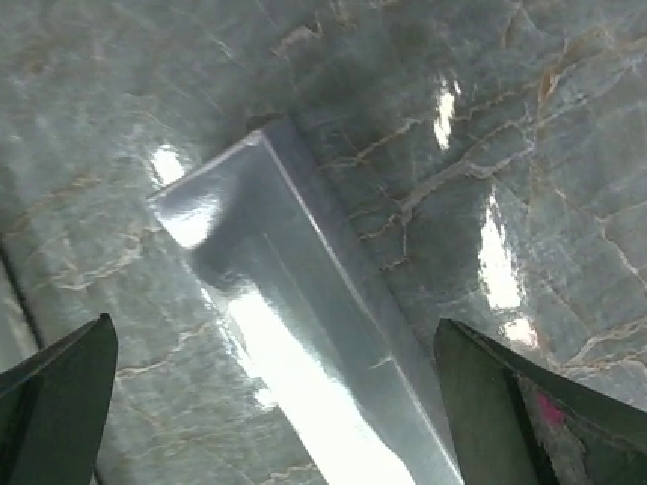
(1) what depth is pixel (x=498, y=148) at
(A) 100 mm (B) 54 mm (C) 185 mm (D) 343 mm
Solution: C
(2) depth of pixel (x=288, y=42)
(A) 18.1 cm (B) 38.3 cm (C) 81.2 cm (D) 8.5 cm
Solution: A
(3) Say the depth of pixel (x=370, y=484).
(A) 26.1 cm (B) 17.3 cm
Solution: B
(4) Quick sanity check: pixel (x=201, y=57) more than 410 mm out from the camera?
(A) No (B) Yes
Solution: A
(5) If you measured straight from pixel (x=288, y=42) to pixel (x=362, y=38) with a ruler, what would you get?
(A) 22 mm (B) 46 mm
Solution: A
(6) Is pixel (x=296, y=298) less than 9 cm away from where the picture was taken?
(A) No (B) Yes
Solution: A
